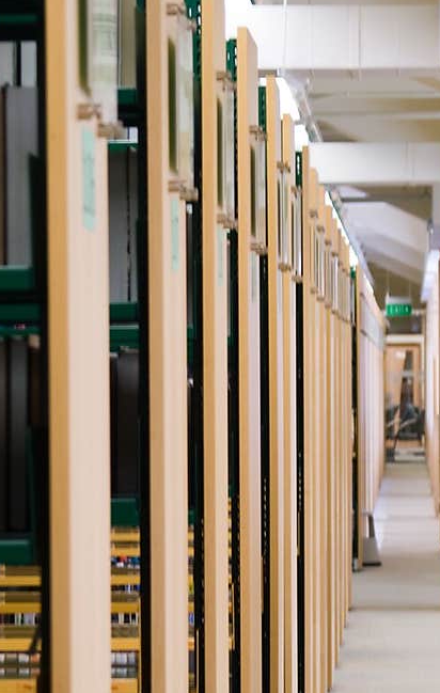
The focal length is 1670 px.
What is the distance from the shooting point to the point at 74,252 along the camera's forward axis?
2242mm

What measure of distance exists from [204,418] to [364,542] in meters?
12.9

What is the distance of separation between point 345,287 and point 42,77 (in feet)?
32.8

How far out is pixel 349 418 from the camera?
1247cm

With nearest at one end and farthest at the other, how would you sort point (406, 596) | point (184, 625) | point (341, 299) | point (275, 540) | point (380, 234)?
point (184, 625), point (275, 540), point (341, 299), point (406, 596), point (380, 234)

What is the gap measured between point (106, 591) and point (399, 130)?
11.8m

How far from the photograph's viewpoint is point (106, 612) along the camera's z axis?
2422 millimetres

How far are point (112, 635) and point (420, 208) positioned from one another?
17.6m

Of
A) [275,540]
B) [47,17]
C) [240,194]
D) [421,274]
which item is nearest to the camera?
[47,17]

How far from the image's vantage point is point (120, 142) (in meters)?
3.48

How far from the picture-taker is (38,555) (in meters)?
2.26

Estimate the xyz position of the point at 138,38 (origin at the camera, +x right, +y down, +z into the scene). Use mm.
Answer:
(-144, -546, 3011)

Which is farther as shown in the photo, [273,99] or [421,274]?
[421,274]

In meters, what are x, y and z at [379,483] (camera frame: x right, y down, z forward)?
(3.00, 2.56, 31.09)

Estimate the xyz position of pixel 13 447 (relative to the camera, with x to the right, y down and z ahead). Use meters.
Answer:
(-0.30, 0.15, 2.42)

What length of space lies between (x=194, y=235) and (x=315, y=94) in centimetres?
831

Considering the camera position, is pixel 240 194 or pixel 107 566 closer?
pixel 107 566

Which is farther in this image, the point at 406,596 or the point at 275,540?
the point at 406,596

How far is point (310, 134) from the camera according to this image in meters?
13.4

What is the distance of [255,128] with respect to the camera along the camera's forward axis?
173 inches

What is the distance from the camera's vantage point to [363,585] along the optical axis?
46.8 ft

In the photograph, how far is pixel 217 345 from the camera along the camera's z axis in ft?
11.7

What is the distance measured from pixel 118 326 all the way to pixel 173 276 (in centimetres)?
21
